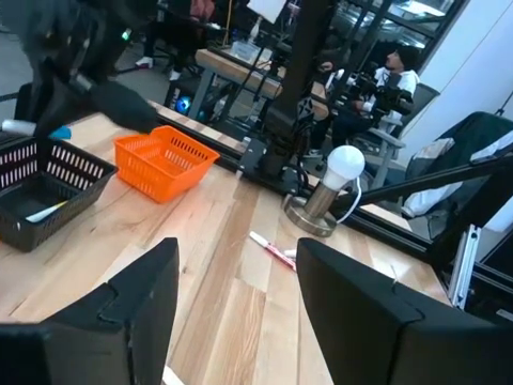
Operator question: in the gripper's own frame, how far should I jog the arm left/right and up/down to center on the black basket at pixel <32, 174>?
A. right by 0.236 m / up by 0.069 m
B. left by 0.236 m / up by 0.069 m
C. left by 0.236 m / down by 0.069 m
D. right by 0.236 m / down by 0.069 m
C

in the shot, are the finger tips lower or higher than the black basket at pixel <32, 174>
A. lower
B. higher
A

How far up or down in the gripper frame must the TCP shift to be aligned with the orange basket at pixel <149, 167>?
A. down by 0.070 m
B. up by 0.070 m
A

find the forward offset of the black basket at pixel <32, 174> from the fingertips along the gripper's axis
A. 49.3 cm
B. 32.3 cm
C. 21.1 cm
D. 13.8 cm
B

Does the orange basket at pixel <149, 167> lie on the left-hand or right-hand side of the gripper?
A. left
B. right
A

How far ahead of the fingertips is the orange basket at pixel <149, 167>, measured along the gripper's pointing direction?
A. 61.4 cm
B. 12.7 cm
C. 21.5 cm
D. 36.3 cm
D

